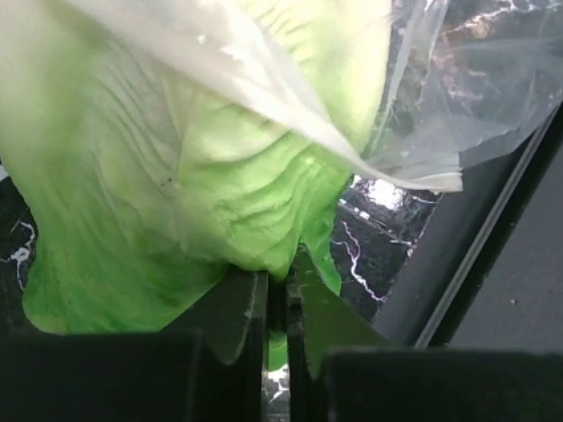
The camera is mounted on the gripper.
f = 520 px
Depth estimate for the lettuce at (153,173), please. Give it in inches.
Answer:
Looks like 4.1 inches.
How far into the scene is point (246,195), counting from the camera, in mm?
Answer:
It's 106 millimetres away.
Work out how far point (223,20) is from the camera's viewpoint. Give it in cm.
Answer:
Approximately 9.0 centimetres.
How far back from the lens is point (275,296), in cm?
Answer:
10.0 centimetres from the camera.
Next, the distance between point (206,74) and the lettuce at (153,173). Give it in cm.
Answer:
About 2.4 centimetres apart.
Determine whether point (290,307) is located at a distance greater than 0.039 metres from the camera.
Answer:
yep
